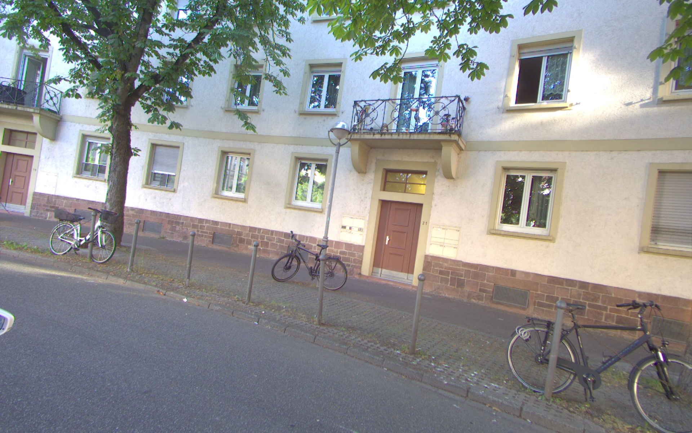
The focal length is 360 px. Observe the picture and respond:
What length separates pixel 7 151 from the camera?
1396cm

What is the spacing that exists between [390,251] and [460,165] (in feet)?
9.91

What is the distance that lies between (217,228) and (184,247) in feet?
4.06

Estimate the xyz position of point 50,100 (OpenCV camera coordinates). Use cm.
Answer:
(-1166, -475, 1394)

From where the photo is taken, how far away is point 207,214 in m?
12.7

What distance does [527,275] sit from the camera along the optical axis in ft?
27.5

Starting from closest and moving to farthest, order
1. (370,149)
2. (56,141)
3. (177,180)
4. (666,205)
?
(666,205) → (370,149) → (177,180) → (56,141)

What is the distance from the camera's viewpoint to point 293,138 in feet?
38.7

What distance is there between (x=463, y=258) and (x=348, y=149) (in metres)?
4.64

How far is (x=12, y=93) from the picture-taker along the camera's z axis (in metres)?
13.3

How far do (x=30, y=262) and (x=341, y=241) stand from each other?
727 cm

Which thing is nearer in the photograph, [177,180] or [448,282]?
[448,282]

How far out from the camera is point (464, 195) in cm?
935

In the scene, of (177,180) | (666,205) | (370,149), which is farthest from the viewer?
(177,180)

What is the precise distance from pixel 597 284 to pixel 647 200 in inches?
76.3

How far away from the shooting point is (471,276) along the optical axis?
355 inches

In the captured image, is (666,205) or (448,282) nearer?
(666,205)

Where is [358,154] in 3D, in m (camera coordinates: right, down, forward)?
(0.30, -1.96, 10.10)

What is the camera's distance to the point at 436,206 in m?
9.71

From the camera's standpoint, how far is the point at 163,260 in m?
8.99

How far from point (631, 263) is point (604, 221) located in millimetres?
963

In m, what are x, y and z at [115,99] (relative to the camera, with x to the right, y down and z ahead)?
(-5.36, -2.82, 8.22)
